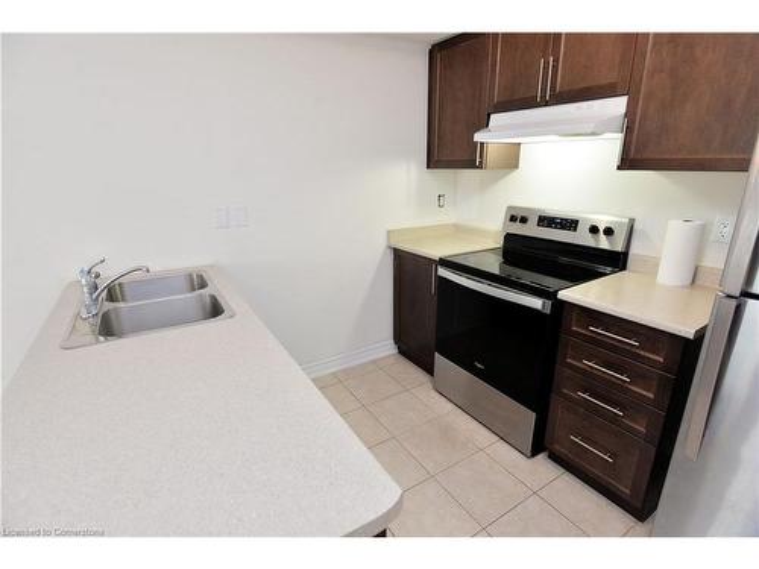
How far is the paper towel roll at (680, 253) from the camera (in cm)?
167.9
